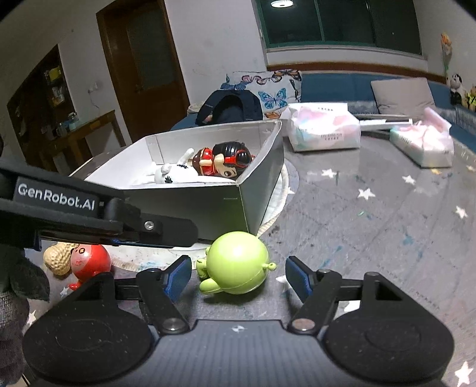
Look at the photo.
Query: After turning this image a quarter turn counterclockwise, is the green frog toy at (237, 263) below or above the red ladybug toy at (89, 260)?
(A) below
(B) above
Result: B
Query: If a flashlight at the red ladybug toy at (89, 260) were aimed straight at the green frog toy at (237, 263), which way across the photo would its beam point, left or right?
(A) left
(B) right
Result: B
